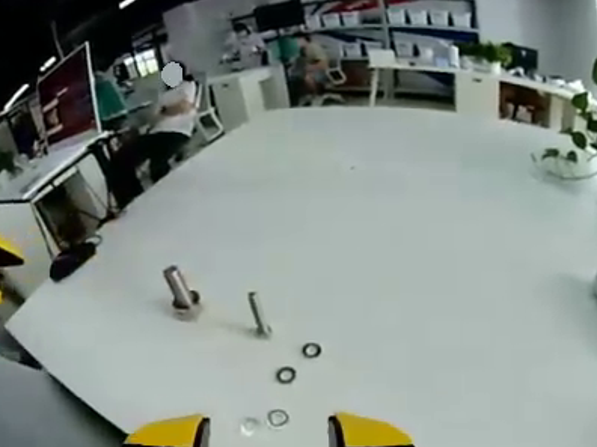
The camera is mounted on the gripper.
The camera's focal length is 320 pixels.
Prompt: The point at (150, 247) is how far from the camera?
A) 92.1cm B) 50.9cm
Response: B

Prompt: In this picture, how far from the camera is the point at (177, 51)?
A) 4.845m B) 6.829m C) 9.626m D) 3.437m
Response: A

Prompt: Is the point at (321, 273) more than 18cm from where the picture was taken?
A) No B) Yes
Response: B

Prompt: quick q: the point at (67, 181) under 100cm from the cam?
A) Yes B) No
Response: B

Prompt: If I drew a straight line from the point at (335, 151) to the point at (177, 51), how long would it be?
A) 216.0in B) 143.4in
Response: A

